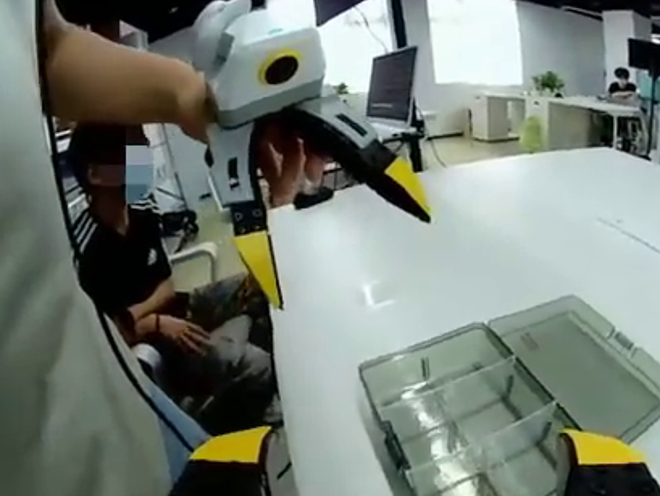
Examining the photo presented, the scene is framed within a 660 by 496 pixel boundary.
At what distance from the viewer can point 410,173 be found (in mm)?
233

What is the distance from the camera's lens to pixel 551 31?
12.298 ft

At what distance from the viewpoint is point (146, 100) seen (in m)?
0.258

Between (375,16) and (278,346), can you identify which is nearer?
(278,346)

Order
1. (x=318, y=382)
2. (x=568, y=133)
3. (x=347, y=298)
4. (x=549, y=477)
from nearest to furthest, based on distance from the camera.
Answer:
(x=549, y=477) → (x=318, y=382) → (x=347, y=298) → (x=568, y=133)

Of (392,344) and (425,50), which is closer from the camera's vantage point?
(392,344)

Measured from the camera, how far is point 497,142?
4086 mm

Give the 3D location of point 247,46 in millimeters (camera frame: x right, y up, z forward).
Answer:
(-53, 116, 169)

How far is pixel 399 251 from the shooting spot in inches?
20.21

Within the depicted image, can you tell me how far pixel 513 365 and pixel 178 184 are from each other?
444.4cm

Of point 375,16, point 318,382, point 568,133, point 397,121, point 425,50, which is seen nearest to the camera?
point 318,382

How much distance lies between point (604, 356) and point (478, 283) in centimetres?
19.0

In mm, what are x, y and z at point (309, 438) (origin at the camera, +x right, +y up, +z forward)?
(-25, -161, 260)

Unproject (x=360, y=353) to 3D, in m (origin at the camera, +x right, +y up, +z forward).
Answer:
(0.030, -0.108, 0.340)

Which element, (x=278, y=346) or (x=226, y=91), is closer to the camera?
(x=226, y=91)

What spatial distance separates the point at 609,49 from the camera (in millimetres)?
3625

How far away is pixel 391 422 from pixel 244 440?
156 mm

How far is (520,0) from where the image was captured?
356.2 centimetres

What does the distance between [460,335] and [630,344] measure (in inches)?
6.54

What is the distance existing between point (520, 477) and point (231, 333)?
915mm

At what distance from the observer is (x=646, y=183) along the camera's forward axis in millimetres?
585

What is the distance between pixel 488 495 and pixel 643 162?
1174mm

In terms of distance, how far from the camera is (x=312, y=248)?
1.945ft
